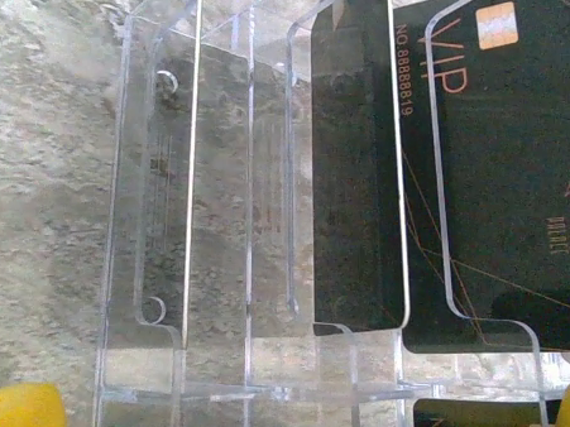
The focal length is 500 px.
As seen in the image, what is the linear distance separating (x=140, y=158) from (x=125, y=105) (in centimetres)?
1.5

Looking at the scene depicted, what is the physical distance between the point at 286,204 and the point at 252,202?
0.041ft

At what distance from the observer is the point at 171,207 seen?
133 millimetres

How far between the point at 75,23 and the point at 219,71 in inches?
1.62

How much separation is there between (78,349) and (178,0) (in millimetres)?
101

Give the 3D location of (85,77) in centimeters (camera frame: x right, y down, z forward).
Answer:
(-5.0, -3.4, 12.7)

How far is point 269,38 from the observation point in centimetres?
16.6

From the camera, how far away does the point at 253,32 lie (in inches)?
6.41

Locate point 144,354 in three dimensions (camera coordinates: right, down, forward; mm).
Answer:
(-34, 34, 121)

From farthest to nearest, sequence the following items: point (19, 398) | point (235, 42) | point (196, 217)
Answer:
point (235, 42)
point (196, 217)
point (19, 398)

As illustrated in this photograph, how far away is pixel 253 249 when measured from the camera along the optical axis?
0.14 m

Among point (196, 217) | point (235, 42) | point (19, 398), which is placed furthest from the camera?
point (235, 42)

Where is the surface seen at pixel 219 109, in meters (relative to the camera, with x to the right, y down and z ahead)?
(-0.019, -0.031, 0.149)

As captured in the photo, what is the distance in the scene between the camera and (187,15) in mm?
149

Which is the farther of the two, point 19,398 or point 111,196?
point 111,196

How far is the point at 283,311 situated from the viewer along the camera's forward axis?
14.7cm

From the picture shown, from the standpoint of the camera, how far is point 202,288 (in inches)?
5.26

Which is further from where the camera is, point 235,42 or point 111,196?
point 235,42

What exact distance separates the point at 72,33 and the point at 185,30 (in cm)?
3.3

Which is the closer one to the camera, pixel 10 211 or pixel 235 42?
pixel 10 211

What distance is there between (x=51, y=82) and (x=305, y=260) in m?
0.09

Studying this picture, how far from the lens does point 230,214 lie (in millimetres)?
144

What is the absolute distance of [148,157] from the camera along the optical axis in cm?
13.3
